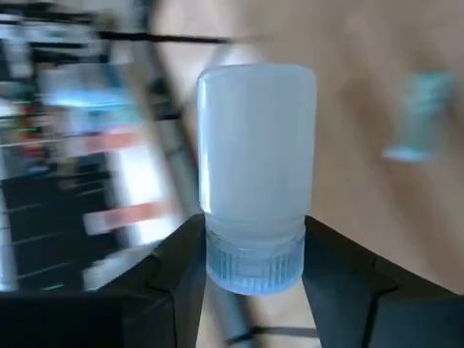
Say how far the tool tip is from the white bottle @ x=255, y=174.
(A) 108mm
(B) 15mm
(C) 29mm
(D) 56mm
C
